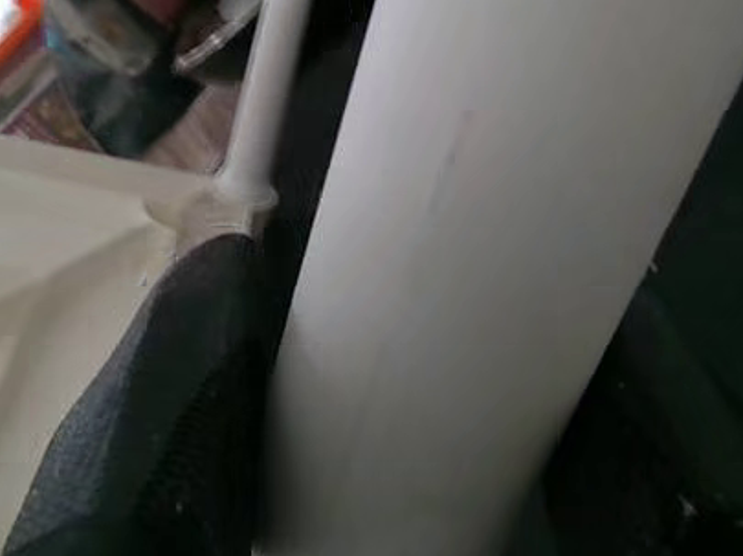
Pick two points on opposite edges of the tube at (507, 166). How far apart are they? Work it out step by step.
Physical size ≈ 3.0 cm
Endpoints: (351, 88), (657, 242)
Size in the image = sqrt((657 - 351)^2 + (242 - 88)^2) = 343 px
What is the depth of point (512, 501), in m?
0.075
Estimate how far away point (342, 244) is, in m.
0.067
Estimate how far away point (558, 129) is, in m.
0.058
